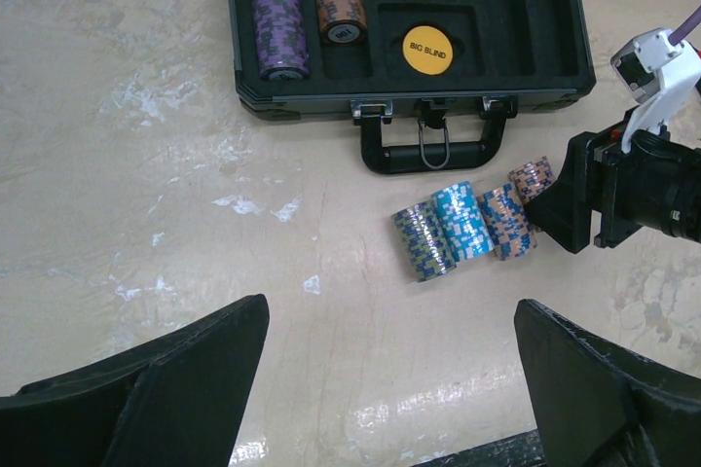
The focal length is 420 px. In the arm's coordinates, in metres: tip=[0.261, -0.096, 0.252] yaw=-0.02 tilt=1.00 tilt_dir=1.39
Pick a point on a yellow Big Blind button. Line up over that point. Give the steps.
Yellow Big Blind button: pixel (427, 46)
Where the gripper would land: (336, 298)
Error right in the picture ≈ 0.073 m
Error up in the picture ≈ 0.231 m
Picture right, in the arm's axes = (cos(yaw), sin(yaw)) = (cos(-0.02), sin(-0.02)) = (1.000, -0.020)
Picture up, in the arm's axes = (-sin(yaw), cos(yaw)) = (0.020, 1.000)
Move = error right × picture right + error up × picture up = 0.073 × (1.000, -0.020) + 0.231 × (0.020, 1.000) = (0.078, 0.230) m
Goal = tip + move = (0.261, -0.096) + (0.078, 0.230) = (0.339, 0.134) m
Length of the move = √(0.078² + 0.230²) = 0.243 m
Lined up already (within 0.02 m)? 0.243 ≥ 0.02, so no
